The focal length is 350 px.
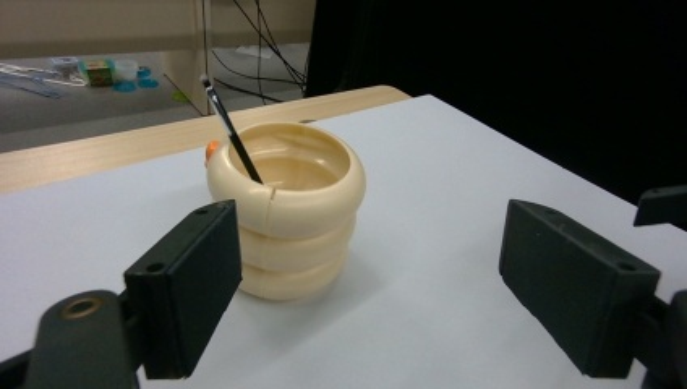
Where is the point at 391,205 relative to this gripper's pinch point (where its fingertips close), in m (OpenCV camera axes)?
(0.040, 0.003, 0.253)

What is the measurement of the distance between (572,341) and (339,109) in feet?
1.708

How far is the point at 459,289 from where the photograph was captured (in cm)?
29.6

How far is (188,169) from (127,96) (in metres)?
1.728

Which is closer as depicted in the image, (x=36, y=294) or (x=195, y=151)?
(x=36, y=294)

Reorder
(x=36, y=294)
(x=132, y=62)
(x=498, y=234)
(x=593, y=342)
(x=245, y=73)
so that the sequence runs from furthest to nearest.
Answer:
1. (x=245, y=73)
2. (x=132, y=62)
3. (x=498, y=234)
4. (x=36, y=294)
5. (x=593, y=342)

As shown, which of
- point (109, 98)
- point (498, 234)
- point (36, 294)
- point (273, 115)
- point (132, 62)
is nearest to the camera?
point (36, 294)

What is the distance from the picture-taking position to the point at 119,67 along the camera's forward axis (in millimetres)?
1854

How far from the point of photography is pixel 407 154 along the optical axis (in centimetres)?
45.2

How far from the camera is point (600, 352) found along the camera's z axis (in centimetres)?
6.8

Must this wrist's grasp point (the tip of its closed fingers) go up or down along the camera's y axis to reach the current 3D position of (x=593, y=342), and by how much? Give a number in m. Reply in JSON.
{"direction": "down", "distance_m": 0.021}

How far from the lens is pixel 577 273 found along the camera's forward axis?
71 millimetres

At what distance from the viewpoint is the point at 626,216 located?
0.427m

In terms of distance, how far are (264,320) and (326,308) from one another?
45 mm

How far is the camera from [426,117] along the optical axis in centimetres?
54.9

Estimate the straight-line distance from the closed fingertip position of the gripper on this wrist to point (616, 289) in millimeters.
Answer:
65

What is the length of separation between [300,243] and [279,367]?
79 mm

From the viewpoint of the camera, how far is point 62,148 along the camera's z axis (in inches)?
14.77

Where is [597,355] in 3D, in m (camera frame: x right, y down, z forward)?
(0.049, 0.031, 0.068)

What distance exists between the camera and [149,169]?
0.341 m

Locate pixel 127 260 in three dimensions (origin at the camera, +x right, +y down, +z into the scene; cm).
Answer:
(-15.9, 4.8, 25.6)

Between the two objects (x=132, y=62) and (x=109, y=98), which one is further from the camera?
(x=132, y=62)

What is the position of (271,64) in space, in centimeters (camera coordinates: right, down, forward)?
(-48.4, -87.9, 235.4)

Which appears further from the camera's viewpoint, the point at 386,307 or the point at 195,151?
the point at 195,151

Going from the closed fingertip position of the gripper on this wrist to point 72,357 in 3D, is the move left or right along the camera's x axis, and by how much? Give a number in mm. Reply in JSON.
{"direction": "left", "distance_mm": 47}

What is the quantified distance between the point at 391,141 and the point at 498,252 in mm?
203

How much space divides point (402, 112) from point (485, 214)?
232mm
